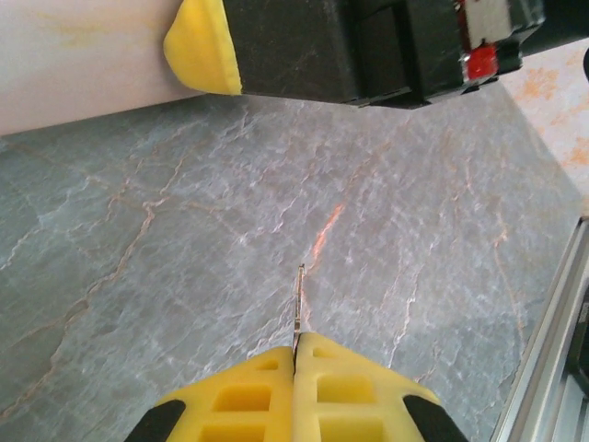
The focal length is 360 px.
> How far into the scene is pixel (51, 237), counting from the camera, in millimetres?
155 mm
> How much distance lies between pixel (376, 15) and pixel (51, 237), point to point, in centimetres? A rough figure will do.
15 cm
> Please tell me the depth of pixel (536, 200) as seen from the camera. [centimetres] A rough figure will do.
48 cm
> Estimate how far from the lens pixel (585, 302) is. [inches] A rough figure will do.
17 in
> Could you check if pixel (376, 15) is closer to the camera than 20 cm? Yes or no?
yes
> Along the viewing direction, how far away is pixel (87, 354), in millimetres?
145 mm
